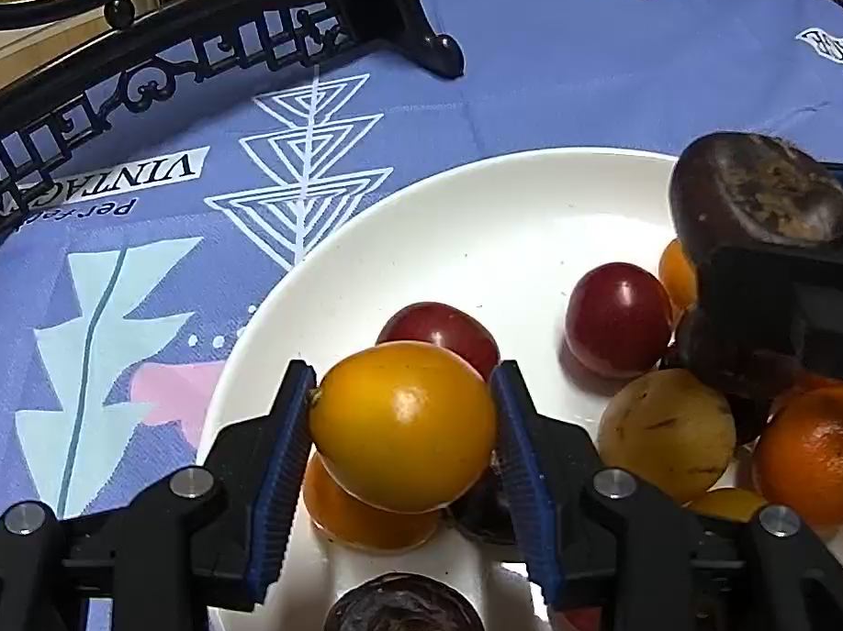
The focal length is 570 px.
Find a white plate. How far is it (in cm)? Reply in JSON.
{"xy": [498, 237], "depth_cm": 23.0}
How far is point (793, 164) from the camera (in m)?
0.09
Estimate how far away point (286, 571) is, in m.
0.14
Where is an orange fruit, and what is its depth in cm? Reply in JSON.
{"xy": [400, 423], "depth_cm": 9.9}
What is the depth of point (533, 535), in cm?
7.6
